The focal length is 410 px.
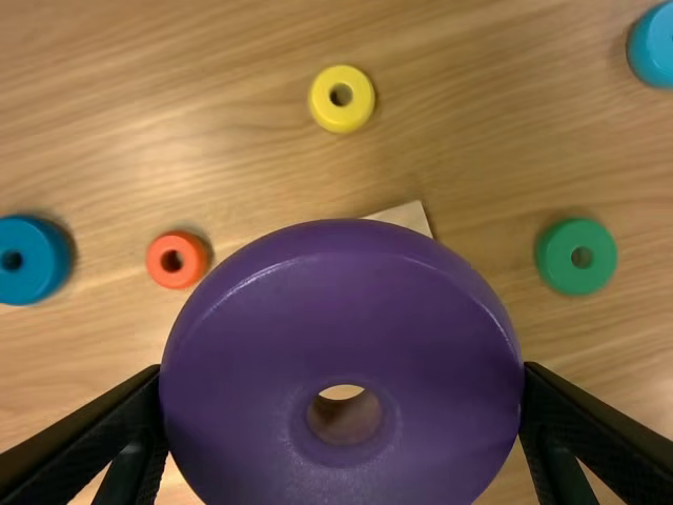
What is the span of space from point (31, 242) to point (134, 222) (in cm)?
7.0

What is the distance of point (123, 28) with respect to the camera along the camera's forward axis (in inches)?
12.17

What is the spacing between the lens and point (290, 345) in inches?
3.01

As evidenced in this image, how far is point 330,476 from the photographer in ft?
0.272

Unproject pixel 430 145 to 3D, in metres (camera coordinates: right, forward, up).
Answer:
(0.069, 0.315, 0.080)

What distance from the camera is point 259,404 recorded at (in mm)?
79

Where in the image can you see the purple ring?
[253,400]

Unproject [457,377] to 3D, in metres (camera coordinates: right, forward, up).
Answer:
(0.023, 0.080, -0.025)

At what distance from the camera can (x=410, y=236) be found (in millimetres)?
81

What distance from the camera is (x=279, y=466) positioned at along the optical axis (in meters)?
0.082

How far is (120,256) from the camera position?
0.314m

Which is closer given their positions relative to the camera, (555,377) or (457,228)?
(555,377)

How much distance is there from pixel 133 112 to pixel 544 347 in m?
0.367

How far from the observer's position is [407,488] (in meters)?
0.084

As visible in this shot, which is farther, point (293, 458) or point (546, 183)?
point (546, 183)

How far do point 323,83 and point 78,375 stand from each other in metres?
0.289

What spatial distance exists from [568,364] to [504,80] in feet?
0.746

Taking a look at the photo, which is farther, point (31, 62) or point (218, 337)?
point (31, 62)
